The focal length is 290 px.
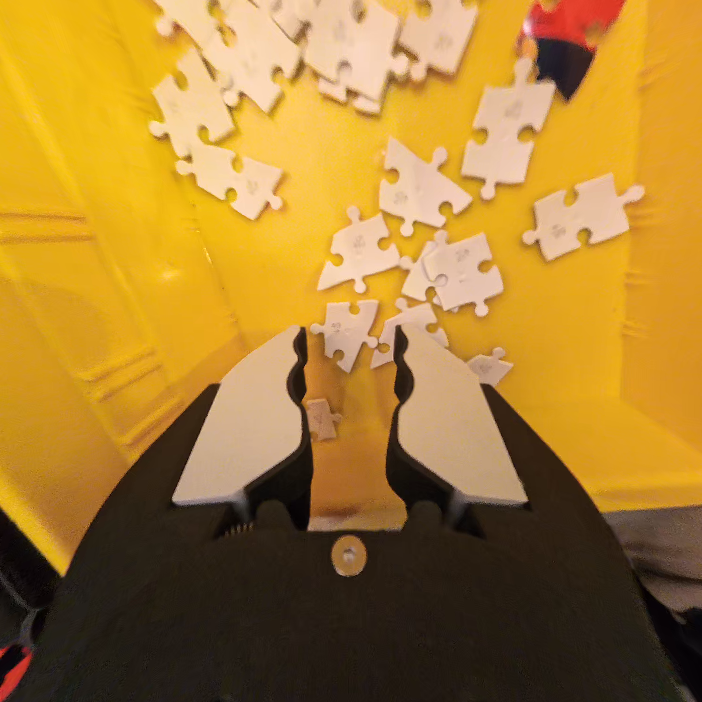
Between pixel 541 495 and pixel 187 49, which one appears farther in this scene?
pixel 187 49

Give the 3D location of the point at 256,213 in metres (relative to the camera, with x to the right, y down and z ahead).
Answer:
(-0.042, -0.062, 0.132)

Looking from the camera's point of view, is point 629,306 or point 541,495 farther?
point 629,306

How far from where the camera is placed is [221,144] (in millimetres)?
126

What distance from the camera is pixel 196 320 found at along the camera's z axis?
0.431 feet

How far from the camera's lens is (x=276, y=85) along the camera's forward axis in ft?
0.38

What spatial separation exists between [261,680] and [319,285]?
12.7cm

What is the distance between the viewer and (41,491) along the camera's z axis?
0.07m

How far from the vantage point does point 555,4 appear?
9.8cm

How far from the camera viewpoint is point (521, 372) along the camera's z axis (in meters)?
0.15

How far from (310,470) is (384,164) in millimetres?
121

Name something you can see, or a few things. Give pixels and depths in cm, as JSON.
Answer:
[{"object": "yellow bin", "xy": [114, 265], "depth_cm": 10.1}]

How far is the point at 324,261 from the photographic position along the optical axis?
0.14 metres

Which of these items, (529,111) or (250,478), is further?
(529,111)

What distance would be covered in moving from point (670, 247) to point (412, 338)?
0.325 feet

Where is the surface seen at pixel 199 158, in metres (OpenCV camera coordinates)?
(-0.065, -0.082, 0.126)

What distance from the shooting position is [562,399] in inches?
5.98
